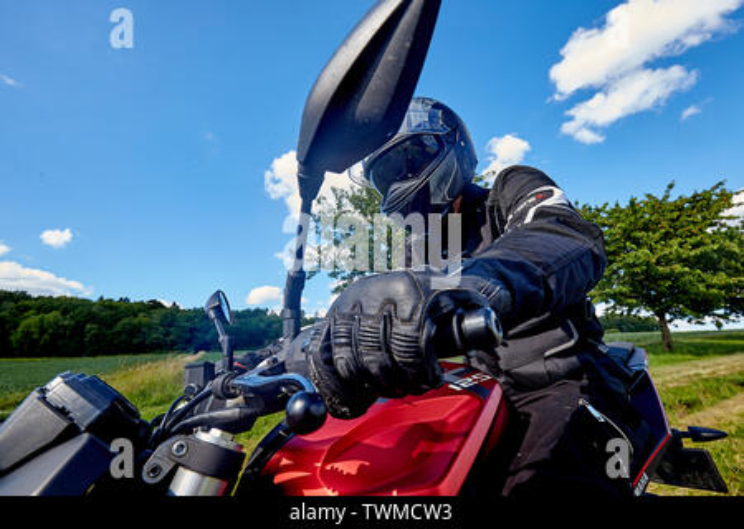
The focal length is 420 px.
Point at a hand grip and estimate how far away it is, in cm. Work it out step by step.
Pixel: (475, 329)
Opposite edges: (447, 331), (501, 329)
Size in pixels = sqrt((501 - 447)^2 + (331 - 329)^2) = 54 px
Physical size ≈ 4.7 cm
Distance from the camera = focal length * physical size / size in pixels = 420 * 4.7 / 54 = 36.6 cm
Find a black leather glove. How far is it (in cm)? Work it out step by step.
Pixel: (386, 339)
Opposite edges: (319, 390), (467, 288)
Size in pixels = sqrt((467 - 319)^2 + (390 - 288)^2) = 180 px
Physical size ≈ 16.6 cm
Distance from the camera = focal length * physical size / size in pixels = 420 * 16.6 / 180 = 38.7 cm
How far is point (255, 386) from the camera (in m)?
0.462
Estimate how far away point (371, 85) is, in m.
0.495
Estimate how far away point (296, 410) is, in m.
0.376
